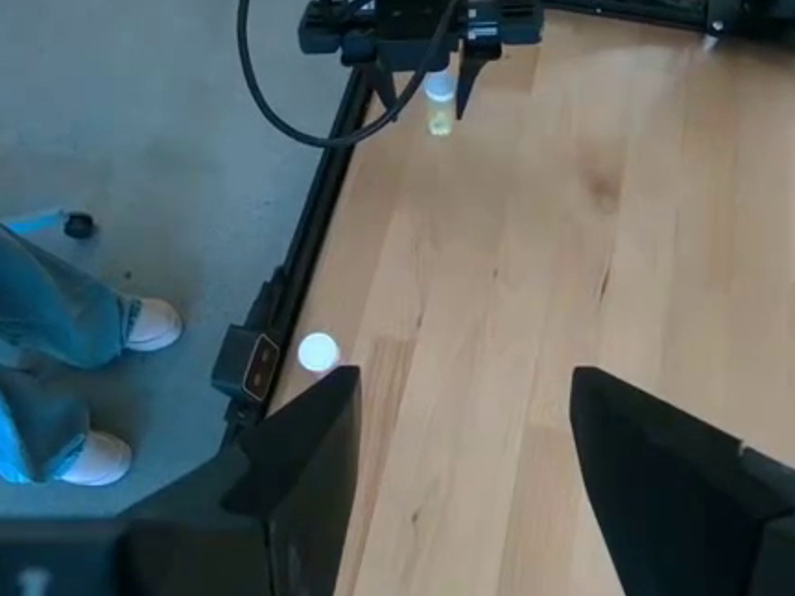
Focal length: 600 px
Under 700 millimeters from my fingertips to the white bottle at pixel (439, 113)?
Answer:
yep
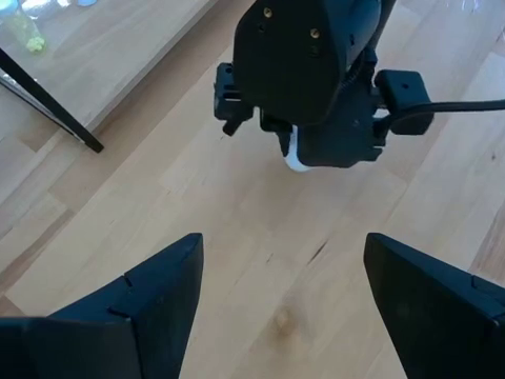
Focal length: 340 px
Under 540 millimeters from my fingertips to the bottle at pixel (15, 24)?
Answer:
yep
